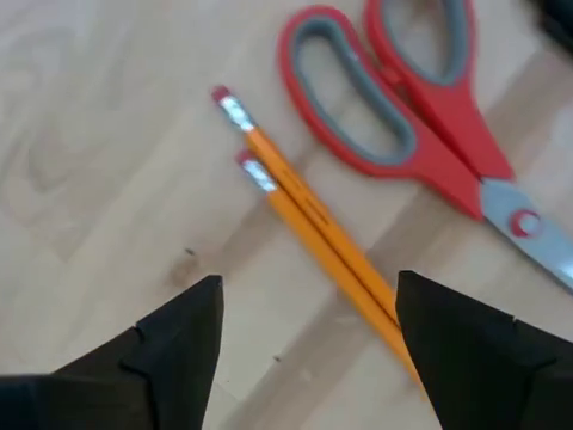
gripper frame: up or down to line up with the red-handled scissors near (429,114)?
Up
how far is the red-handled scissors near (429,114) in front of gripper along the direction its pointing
5.1 centimeters
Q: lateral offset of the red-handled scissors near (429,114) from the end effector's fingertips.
Right 4.8 centimeters
